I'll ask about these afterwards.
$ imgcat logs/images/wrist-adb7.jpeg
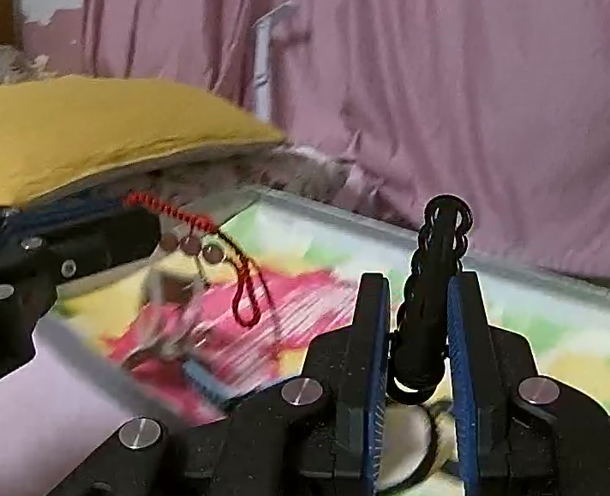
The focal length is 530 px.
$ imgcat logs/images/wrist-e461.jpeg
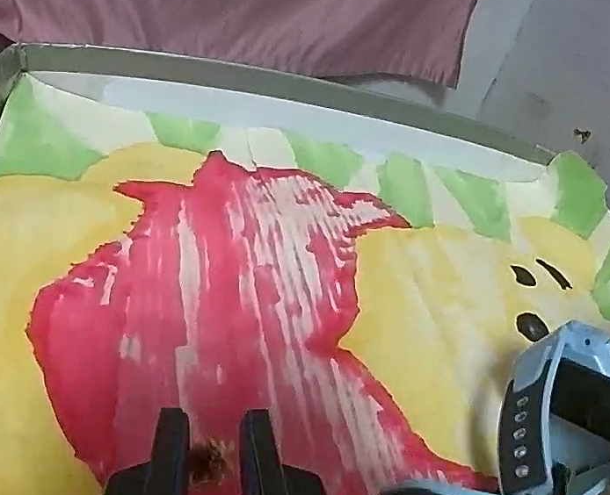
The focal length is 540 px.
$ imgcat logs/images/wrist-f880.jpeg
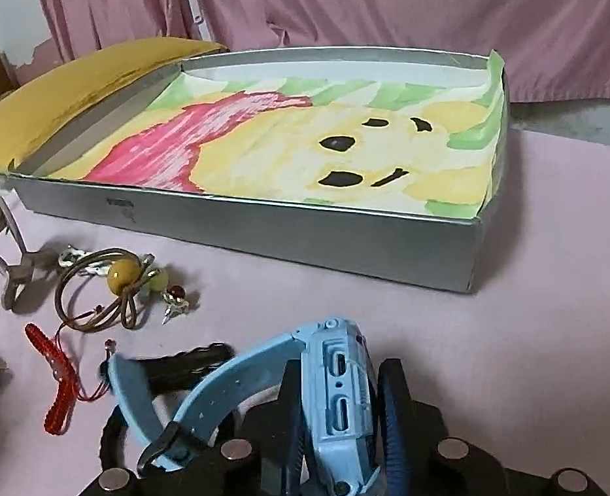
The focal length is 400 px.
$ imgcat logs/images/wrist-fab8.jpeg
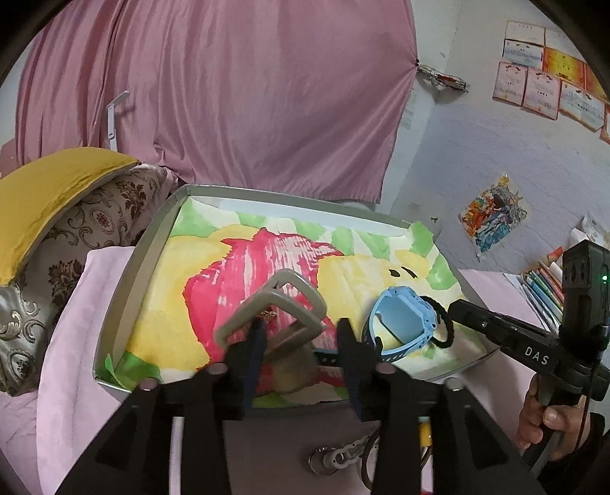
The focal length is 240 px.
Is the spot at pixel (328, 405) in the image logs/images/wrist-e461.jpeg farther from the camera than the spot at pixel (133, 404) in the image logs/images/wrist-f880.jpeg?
yes
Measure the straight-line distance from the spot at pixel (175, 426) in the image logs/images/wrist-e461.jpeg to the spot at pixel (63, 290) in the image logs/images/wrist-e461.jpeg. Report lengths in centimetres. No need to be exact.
8 centimetres
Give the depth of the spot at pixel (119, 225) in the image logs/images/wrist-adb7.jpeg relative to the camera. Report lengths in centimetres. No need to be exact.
16 centimetres
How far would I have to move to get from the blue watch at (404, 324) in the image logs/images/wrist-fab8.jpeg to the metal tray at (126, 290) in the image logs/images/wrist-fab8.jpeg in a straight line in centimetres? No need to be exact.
21 centimetres
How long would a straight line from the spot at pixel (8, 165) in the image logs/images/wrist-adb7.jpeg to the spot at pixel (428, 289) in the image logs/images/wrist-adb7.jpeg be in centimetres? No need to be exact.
62 centimetres
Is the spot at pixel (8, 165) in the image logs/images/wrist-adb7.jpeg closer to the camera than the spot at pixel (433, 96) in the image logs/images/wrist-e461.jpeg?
yes
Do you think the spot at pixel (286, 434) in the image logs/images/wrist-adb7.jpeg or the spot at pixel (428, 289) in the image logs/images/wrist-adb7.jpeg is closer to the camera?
the spot at pixel (286, 434) in the image logs/images/wrist-adb7.jpeg
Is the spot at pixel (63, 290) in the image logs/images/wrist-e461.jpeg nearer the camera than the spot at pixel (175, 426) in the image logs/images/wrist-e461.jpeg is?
no
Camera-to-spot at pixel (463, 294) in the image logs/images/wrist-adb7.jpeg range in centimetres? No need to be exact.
11 centimetres
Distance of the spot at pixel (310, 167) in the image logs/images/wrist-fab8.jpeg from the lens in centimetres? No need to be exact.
120 centimetres
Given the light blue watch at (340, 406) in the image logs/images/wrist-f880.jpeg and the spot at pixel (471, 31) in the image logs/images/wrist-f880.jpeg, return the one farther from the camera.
the spot at pixel (471, 31) in the image logs/images/wrist-f880.jpeg
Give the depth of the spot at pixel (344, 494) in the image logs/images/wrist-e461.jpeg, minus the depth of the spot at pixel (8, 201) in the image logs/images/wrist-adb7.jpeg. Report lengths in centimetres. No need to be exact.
-39 centimetres
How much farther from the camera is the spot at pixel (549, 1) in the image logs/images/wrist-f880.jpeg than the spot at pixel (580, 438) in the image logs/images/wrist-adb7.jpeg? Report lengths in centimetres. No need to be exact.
78 centimetres
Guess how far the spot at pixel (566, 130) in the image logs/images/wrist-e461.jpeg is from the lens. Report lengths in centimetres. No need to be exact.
127 centimetres
